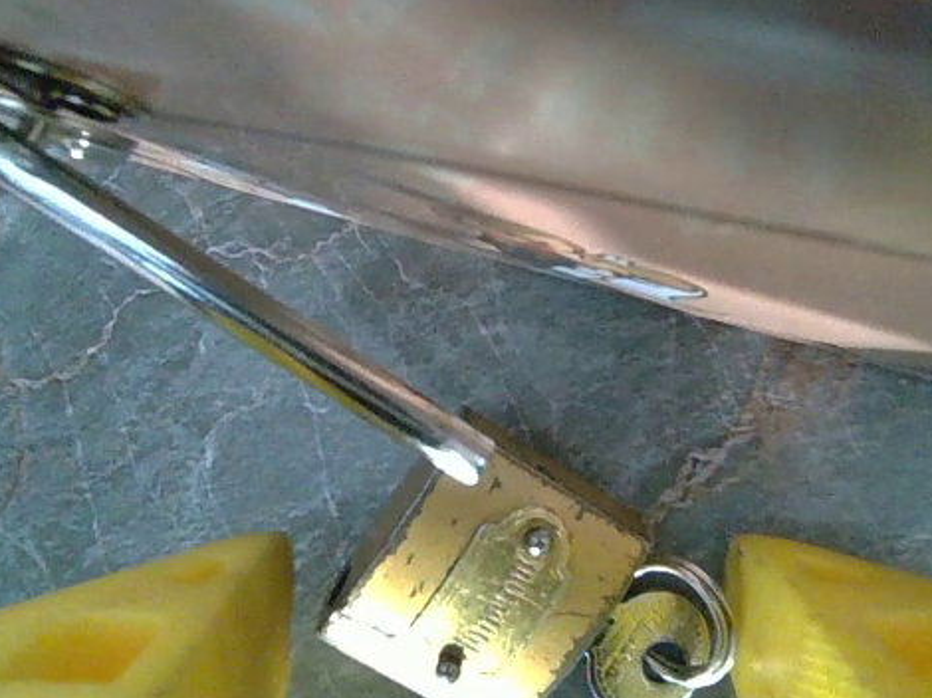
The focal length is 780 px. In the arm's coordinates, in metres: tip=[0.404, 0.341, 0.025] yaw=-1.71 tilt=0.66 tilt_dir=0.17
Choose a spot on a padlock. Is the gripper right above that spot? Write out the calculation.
Padlock: at (476, 591)
Where the gripper would land: (512, 570)
Offset right in the image ≈ -0.002 m
Offset up in the image ≈ -0.001 m
Image right, in the arm's axes = (cos(yaw), sin(yaw)) = (cos(-1.71), sin(-1.71)) = (-0.139, -0.990)
Image up, in the arm's axes = (-sin(yaw), cos(yaw)) = (0.990, -0.139)
Move = offset right × image right + offset up × image up = -0.002 × (-0.139, -0.990) + (-0.001) × (0.990, -0.139) = (-0.001, 0.002) m
Target = tip + move = (0.404, 0.341) + (-0.001, 0.002) = (0.403, 0.343) m
Distance to move = √((-0.001)² + 0.002²) = 0.002 m
Lined up (within 0.02 m)? 0.002 < 0.02, so yes
